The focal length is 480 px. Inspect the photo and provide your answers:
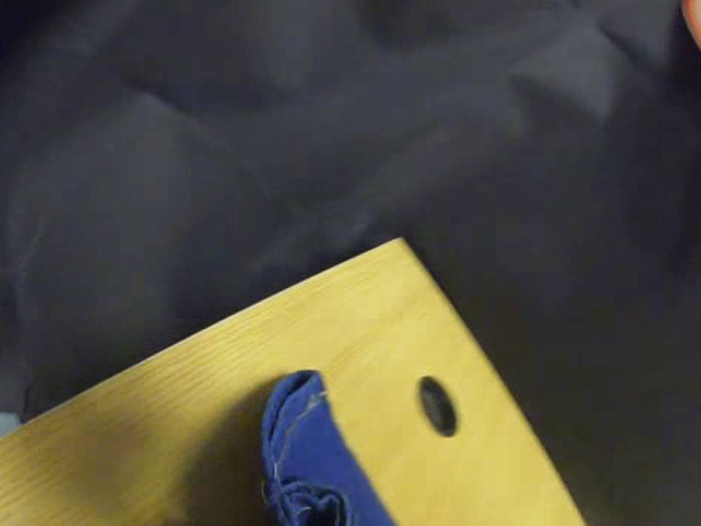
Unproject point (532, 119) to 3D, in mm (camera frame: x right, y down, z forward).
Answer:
(176, -166, 418)

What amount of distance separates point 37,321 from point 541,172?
0.690 m

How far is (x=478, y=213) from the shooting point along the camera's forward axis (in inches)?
18.47

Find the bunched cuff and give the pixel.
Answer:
[299, 444]

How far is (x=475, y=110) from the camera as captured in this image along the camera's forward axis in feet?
1.430

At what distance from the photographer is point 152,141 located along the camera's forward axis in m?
0.452

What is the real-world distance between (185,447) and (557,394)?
1.368ft

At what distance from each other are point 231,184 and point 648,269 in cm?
43.2

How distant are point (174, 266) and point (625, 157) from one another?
1.675ft

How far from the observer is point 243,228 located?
1.718 ft

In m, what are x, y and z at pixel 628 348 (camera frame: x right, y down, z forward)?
(0.282, 0.081, 0.408)

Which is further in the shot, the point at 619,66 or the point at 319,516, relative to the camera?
the point at 619,66

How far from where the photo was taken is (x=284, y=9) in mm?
383

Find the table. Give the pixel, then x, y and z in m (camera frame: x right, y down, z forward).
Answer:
(75, 501), at (-0.106, 0.100, 0.136)

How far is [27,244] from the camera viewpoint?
0.502 meters

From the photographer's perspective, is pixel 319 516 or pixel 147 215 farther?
pixel 147 215

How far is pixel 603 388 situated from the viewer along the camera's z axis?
433 mm

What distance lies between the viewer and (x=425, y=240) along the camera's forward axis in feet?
1.655

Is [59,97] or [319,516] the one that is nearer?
[319,516]
